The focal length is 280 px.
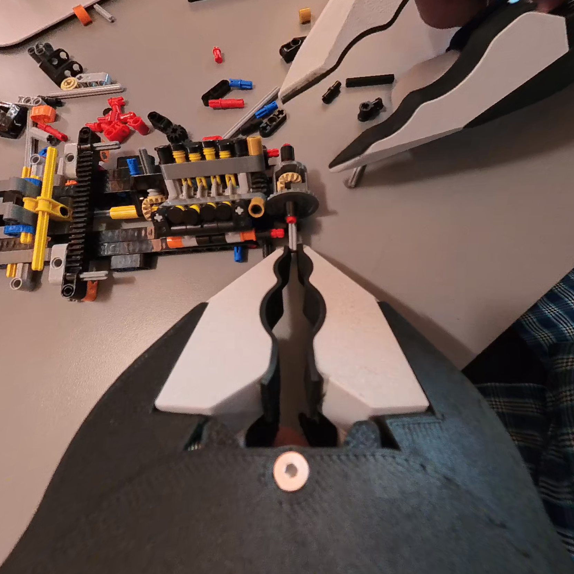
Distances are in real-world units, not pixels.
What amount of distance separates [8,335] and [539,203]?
308 mm

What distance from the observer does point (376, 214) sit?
0.159 meters

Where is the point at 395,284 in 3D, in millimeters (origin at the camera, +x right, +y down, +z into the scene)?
(59, -2, 148)

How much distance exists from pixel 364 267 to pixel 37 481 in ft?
0.644

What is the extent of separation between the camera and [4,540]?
139 millimetres

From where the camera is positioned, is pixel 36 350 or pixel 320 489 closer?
pixel 320 489

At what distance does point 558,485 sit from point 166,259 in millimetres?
236

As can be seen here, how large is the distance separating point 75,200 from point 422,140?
19.1 cm

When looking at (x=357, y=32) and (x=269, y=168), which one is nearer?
(x=357, y=32)

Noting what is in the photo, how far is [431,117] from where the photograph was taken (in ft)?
0.396

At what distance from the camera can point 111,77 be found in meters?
0.209

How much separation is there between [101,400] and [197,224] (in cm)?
9.5

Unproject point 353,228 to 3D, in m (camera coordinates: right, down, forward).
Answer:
(0.038, -0.034, 0.158)

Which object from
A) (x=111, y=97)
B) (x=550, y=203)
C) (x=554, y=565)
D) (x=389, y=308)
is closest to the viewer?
(x=554, y=565)

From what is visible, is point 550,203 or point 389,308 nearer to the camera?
point 389,308

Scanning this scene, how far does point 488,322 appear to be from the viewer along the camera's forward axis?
0.453 ft

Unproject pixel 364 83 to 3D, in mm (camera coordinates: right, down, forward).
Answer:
(52, -136, 179)

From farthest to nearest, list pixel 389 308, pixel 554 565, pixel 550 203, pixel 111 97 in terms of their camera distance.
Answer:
pixel 111 97 > pixel 550 203 > pixel 389 308 > pixel 554 565

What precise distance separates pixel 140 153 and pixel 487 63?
0.168m

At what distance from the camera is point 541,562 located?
4.3 centimetres

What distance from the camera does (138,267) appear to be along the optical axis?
161 millimetres

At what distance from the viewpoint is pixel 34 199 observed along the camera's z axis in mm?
156

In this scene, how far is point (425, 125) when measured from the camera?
123 mm
